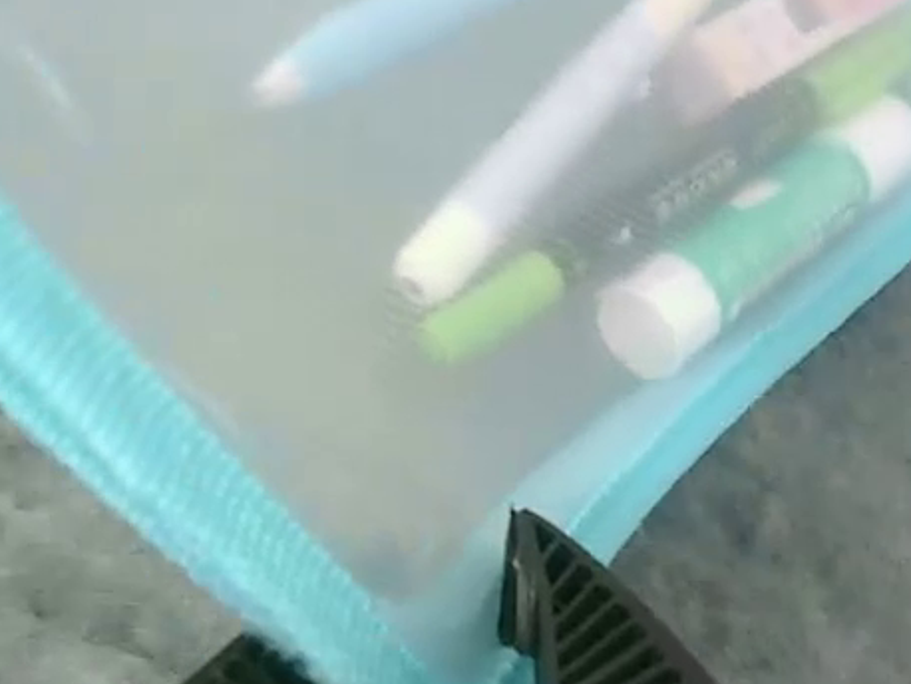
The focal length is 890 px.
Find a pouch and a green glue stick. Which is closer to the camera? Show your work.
Pouch: at (351, 253), depth ~ 15.1 cm
Green glue stick: at (665, 309), depth ~ 17.6 cm
Compare the depths: 15.1 < 17.6
Closer: pouch
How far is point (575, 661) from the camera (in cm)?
10.3
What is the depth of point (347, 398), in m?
0.150
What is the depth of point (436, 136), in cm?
16.0
